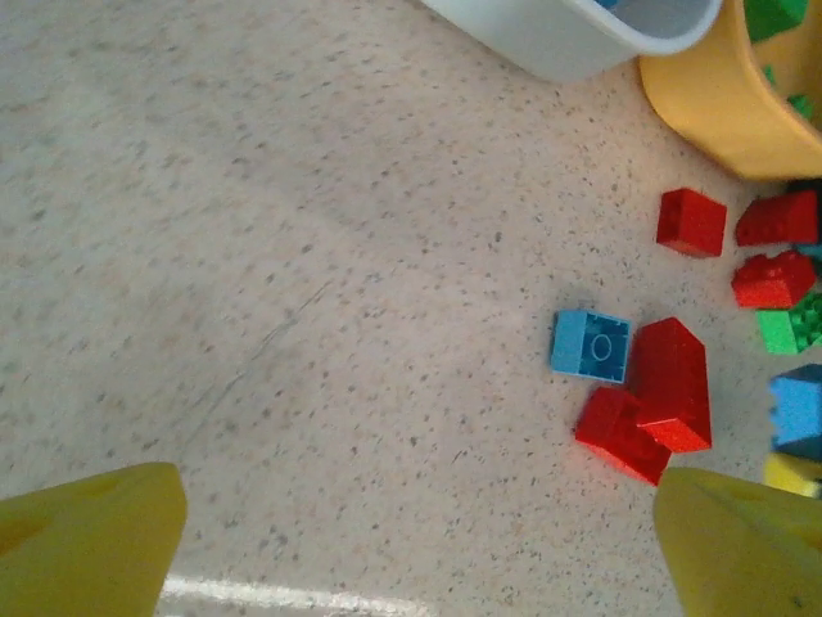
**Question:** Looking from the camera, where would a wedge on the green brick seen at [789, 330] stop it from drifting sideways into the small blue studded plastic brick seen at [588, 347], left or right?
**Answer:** left

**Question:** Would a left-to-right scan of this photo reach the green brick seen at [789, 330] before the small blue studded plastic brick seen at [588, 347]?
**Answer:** no

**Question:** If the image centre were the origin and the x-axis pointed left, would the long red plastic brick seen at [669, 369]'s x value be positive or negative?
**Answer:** negative

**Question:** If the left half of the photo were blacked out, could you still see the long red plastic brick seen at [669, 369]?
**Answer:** yes

